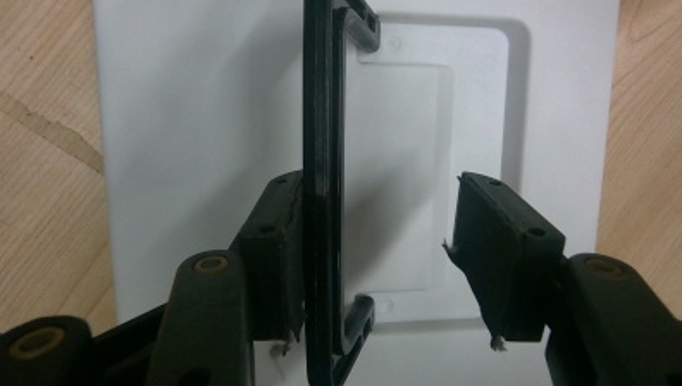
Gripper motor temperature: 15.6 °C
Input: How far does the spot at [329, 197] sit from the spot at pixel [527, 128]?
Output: About 10.7 cm, straight-line.
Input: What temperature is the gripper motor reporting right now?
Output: 15.6 °C
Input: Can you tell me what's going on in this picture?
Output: A robot's black gripper is open around a thin, dark, frame-like piece standing upright on a white panel with a recessed rectangular area, which lies on a light wood-grain surface.
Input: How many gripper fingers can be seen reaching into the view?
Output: Two
